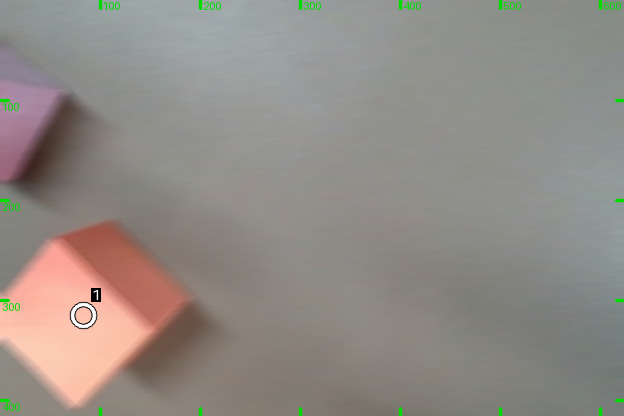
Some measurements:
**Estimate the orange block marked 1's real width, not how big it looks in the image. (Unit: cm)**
Roughly 8 cm

